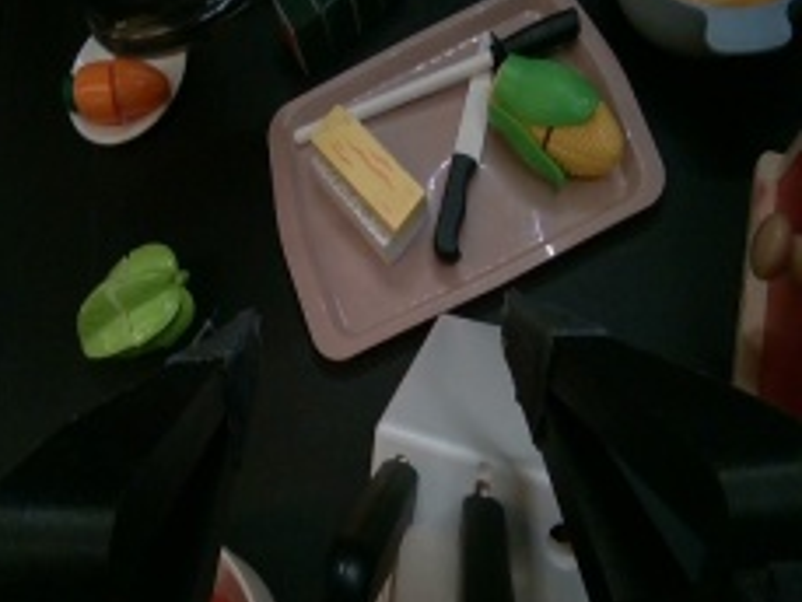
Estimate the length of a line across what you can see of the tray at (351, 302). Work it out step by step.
True size ≈ 22.0 cm
Edges: (285, 245), (620, 78)
Size in pixels = sqrt((620 - 285)^2 + (245 - 78)^2) = 374 px
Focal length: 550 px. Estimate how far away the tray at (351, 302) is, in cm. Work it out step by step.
Distance = focal length * true size / size in pixels = 550 * 22.0 / 374 = 32.4 cm
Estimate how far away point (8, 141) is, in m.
0.444
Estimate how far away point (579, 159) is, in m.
0.308
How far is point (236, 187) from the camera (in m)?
0.376
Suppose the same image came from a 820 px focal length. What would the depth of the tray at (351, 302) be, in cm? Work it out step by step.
Distance = focal length * true size / size in pixels = 820 * 22.0 / 374 = 48.2 cm
